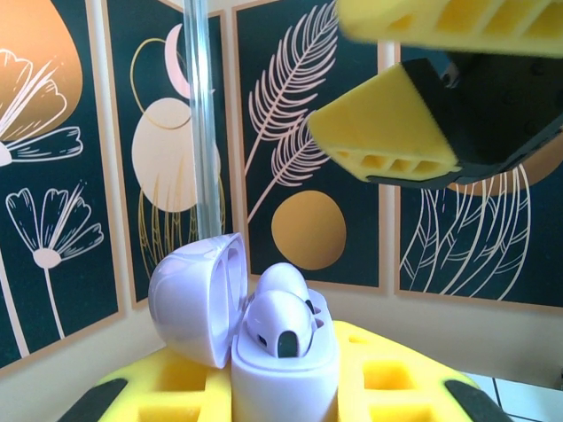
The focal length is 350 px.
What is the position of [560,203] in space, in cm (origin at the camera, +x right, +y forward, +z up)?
(46.9, 58.4, 1.3)

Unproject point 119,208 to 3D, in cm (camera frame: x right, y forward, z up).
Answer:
(-30.1, 64.8, 0.4)

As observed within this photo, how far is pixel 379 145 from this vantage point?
0.143 meters

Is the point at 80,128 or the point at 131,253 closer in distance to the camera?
the point at 80,128

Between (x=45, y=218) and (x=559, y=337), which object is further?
(x=559, y=337)

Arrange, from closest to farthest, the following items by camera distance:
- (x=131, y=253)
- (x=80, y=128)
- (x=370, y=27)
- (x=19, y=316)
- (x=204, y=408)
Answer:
(x=204, y=408) < (x=370, y=27) < (x=19, y=316) < (x=80, y=128) < (x=131, y=253)

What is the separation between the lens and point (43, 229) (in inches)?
20.62

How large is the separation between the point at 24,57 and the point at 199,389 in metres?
0.609

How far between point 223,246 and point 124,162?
2.138ft

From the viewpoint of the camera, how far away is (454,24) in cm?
8.9

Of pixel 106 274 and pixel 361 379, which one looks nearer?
pixel 361 379

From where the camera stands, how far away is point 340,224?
75.3cm

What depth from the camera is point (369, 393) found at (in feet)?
0.209

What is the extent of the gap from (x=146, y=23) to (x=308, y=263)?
1.979 ft

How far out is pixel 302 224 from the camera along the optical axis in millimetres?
790

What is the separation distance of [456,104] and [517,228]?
57.4 centimetres

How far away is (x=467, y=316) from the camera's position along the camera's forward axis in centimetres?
66.8

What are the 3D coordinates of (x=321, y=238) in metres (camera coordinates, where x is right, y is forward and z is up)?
(0.088, 0.776, -0.062)

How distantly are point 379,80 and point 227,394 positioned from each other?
0.144 metres

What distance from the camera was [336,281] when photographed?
2.536 feet

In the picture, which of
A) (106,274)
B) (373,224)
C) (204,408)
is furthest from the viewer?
(373,224)

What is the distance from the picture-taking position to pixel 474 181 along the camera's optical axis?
0.523ft

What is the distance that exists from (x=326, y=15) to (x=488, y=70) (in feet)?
2.127
